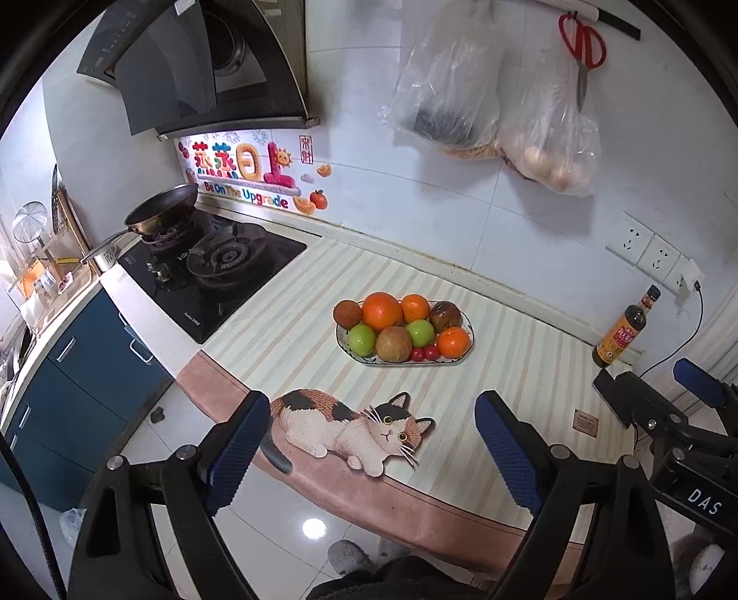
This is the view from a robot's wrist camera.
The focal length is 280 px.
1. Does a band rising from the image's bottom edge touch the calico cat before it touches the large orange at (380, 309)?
yes
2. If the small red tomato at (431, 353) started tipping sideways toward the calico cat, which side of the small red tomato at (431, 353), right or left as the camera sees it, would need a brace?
left
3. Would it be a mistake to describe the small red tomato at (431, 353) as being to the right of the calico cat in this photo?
no
